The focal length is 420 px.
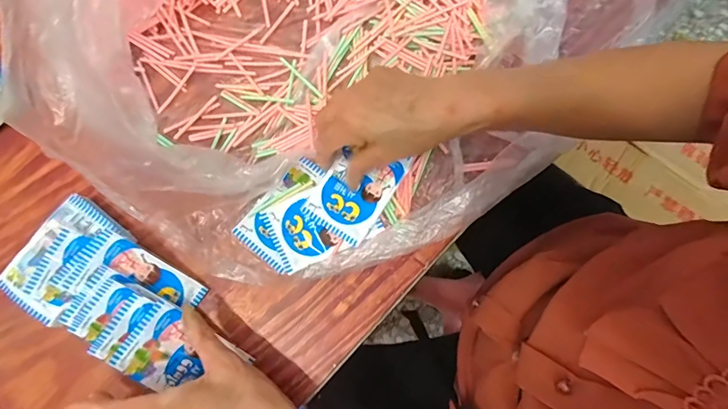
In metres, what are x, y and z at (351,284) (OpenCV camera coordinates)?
(-0.013, 0.078, 0.406)

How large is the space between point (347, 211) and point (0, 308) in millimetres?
350

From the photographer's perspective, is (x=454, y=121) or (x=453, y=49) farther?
(x=453, y=49)

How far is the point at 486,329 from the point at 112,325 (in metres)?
0.34

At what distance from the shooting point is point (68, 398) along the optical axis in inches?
14.74

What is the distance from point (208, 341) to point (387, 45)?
33.1 cm

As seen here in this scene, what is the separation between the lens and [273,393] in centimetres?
33.6

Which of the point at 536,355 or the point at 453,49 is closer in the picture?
the point at 536,355

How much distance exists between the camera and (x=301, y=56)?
1.456 feet

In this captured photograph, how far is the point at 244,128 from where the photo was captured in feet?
1.41

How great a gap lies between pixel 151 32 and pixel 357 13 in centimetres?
22.1

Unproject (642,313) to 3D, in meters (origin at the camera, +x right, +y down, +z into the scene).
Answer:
(0.149, 0.059, 0.225)

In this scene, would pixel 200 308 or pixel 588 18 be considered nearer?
pixel 200 308

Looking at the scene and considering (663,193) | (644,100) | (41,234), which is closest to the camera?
(644,100)

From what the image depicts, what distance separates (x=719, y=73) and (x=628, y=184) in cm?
58.3

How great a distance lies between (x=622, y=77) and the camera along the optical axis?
0.31 m

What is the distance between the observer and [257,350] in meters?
0.40

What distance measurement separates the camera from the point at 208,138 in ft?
1.41

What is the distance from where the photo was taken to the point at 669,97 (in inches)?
12.44

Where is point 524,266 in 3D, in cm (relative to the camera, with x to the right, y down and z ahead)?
(16.3, 6.3, 42.6)

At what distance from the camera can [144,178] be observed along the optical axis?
0.34m

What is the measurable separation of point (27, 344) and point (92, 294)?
0.338ft

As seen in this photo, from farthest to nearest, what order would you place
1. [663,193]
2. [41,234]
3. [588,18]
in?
[663,193], [588,18], [41,234]
